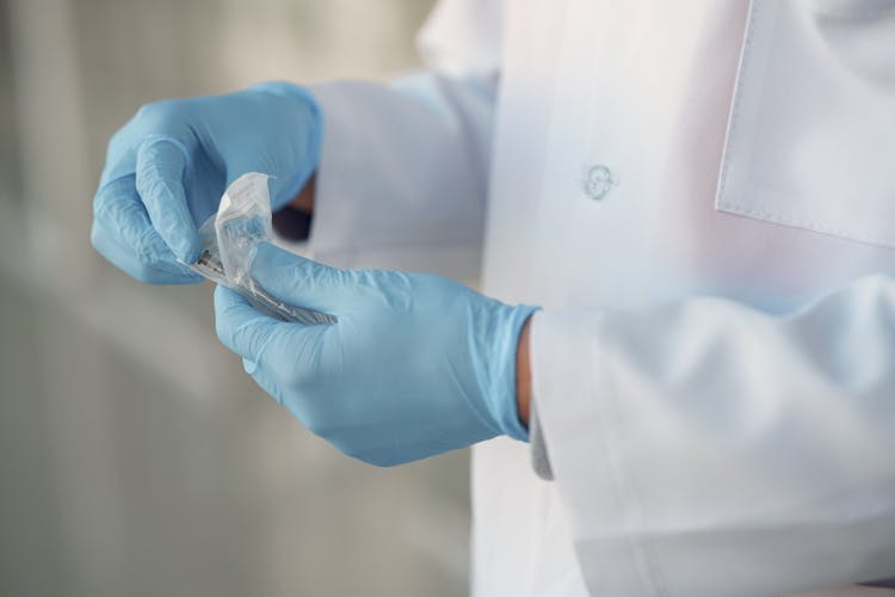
grip width for the clear plastic wrapper (cm): 4.5
the blue nitrile glove at [380, 356] width estimate (cm): 9.3
